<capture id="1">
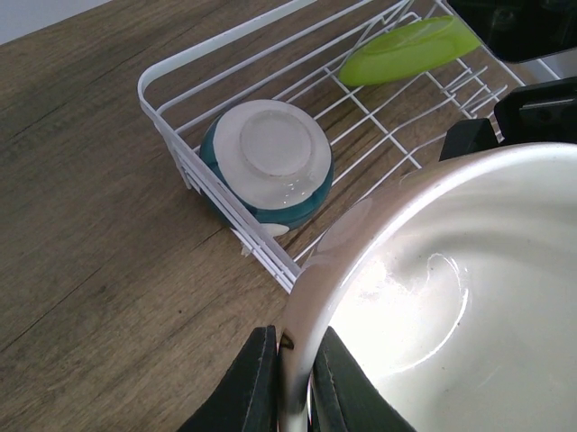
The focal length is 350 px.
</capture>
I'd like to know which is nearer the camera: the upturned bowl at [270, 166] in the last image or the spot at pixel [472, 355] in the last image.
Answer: spot at pixel [472, 355] in the last image
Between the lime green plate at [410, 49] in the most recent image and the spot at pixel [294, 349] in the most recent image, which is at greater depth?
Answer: lime green plate at [410, 49] in the most recent image
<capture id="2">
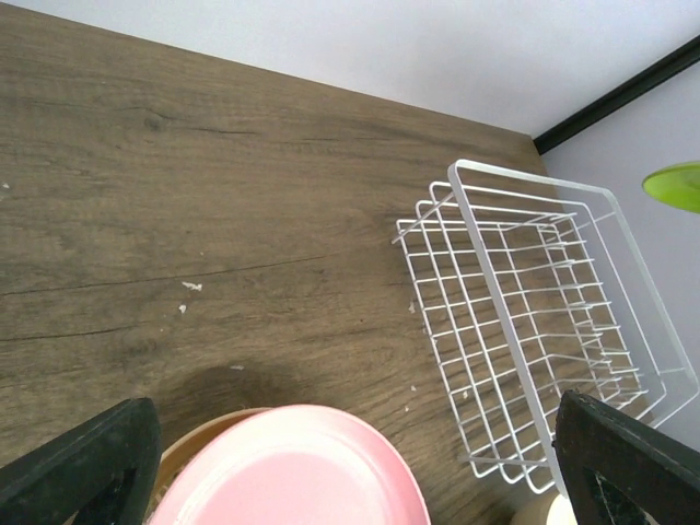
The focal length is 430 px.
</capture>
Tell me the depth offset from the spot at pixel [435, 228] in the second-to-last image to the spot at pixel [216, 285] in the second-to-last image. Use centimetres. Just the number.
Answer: 16.6
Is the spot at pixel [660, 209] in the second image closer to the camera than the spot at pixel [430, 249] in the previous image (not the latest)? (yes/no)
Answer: No
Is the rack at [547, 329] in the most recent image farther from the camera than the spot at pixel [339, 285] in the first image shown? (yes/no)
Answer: Yes
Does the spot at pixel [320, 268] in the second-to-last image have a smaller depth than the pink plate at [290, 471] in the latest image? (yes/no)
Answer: Yes
